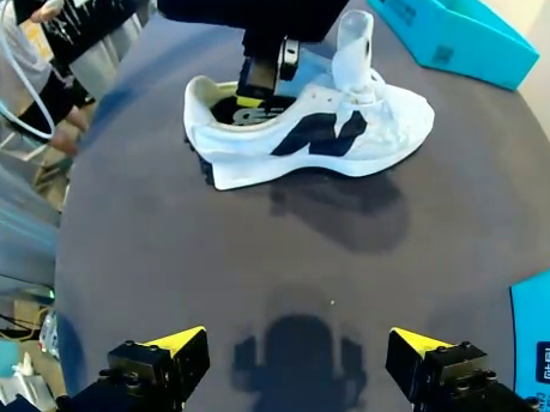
The depth of the point at x=109, y=264 is 26.8 cm.
The point at x=476, y=291 is at a depth of 21.3 cm.
Taking the point at x=122, y=381 as the reference, the point at x=199, y=91 is farther away by 15.7 cm.
The point at x=381, y=321 is at a depth of 21.7 cm.
Measured point to point, the point at x=381, y=321 and the point at x=290, y=134 are 20.3 cm apart.
